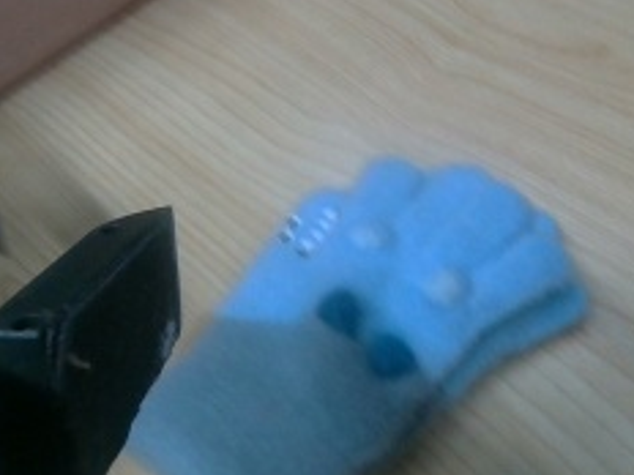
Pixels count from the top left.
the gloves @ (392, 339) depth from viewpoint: 17.0 cm.
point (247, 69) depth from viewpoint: 26.5 cm.
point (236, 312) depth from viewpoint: 18.6 cm.
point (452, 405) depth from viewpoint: 17.5 cm.
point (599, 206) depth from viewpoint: 19.6 cm.
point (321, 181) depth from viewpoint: 22.6 cm.
